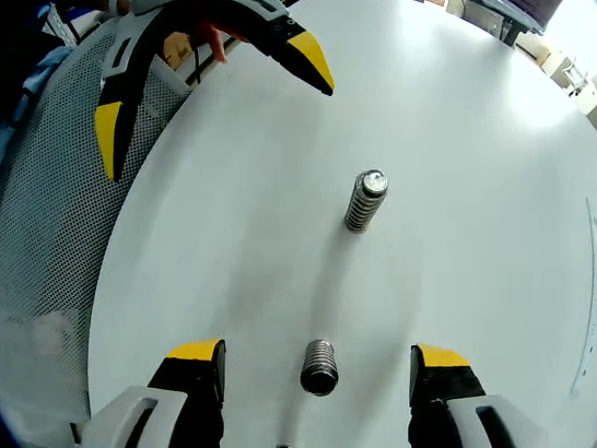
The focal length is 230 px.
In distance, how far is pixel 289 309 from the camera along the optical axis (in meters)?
0.14

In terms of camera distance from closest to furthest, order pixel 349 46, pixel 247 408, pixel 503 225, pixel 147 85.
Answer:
pixel 247 408 → pixel 503 225 → pixel 147 85 → pixel 349 46

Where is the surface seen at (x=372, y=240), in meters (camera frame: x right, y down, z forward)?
(0.049, 0.011, 0.149)

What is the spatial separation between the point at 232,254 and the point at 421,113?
0.680ft

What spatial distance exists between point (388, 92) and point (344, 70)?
2.09 inches

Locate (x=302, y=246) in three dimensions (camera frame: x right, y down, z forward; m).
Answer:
(0.003, 0.015, 0.152)

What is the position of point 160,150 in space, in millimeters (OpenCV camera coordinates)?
(-136, -73, 190)

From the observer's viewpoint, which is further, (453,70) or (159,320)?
(453,70)

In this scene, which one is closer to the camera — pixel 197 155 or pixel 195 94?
pixel 197 155

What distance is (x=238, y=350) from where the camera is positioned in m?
0.13

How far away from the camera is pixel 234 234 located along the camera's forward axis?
0.518 feet

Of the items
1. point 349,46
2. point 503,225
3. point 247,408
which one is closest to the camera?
point 247,408

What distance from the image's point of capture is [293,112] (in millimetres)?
187

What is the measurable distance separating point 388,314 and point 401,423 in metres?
0.09

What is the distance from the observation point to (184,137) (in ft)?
0.63

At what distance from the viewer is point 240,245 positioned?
0.15 m

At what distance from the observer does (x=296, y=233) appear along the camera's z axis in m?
0.15

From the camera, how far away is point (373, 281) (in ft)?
0.46

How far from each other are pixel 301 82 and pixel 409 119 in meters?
0.11

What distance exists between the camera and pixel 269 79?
205 millimetres

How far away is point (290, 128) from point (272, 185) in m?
0.06

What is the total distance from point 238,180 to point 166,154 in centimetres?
8.8

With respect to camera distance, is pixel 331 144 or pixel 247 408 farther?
pixel 331 144
